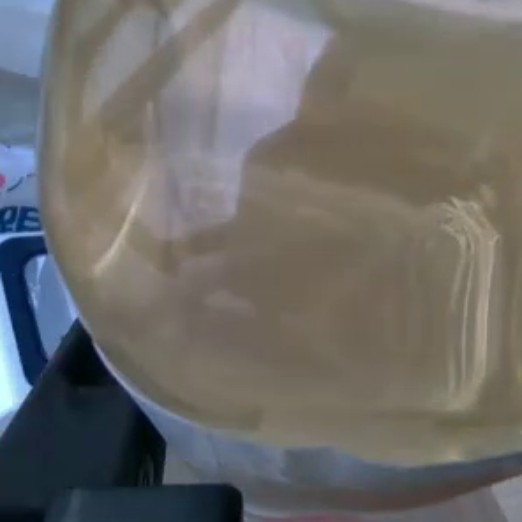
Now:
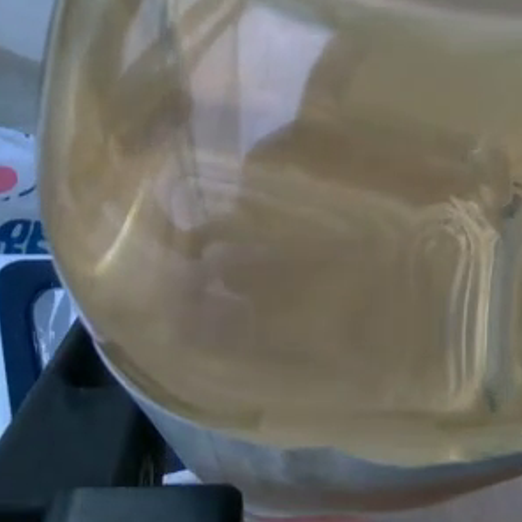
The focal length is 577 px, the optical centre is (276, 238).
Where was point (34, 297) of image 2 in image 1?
[25, 261]
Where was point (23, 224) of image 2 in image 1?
[12, 210]
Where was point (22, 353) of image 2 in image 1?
[18, 301]
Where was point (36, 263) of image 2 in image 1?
[26, 239]
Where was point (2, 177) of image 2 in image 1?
out of view
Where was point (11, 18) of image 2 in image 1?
out of view
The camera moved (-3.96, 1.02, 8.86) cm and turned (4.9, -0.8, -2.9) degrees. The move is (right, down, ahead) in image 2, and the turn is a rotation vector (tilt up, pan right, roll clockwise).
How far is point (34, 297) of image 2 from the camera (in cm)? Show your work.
Same point in image 1: (25, 261)
Lens distortion: small
Corrected for the turn = (25, 261) rotated by (-4.9, 0.8, 2.9) degrees = (31, 298)
Parallax in x = 31 - 34 = -3 px, too small to triangulate
Depth ~ 20.3 cm
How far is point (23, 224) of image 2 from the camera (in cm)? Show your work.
Same point in image 1: (12, 210)
Lens distortion: small
Corrected for the turn = (12, 210) rotated by (-4.9, 0.8, 2.9) degrees = (23, 246)
Parallax in y = 246 - 224 = 22 px
Pixels from centre = 246 - 238 = 8 px
Depth = (focal length * move down - pixels from centre * move ahead) / parallax = (577 * 1.02 - 8 * 8.86) / 22 = (588.54 - 70.88) / 22 = 517.66 / 22 = 23.5 cm
